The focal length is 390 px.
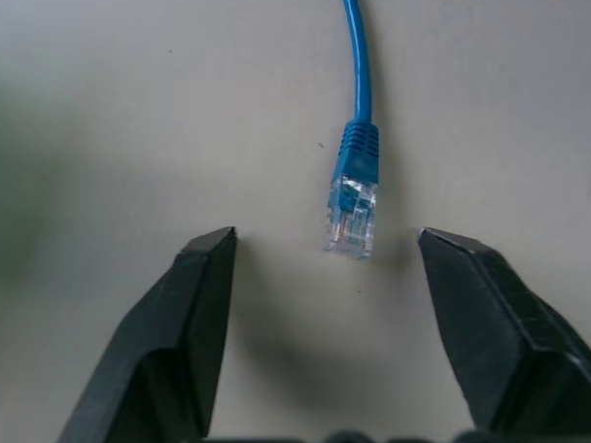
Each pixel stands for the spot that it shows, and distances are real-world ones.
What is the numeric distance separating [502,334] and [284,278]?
5.4cm

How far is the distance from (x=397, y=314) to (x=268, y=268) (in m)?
0.04

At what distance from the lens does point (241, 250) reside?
0.341ft

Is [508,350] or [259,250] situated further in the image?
[259,250]

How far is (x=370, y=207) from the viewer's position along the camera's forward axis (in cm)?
9.6

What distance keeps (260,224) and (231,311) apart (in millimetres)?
24

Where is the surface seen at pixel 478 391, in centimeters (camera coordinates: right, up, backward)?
(3.5, -3.2, -7.1)

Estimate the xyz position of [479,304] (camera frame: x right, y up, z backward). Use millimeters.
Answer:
(35, -16, -71)

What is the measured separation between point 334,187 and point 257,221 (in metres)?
0.02

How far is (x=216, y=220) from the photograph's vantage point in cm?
10.6

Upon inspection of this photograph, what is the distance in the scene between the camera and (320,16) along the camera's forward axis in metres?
0.12

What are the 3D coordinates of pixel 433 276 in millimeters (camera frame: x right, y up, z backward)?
(33, -13, -93)

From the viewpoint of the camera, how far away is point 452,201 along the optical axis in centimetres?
10.8

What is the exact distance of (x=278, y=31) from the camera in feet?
0.39

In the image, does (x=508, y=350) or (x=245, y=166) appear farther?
(x=245, y=166)

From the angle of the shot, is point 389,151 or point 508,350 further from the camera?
point 389,151

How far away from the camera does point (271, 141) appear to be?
4.37 inches

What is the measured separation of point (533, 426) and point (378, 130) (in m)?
0.08

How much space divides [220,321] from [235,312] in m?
0.02

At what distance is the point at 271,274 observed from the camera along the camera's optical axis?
0.10m

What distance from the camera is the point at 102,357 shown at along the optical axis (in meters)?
0.06
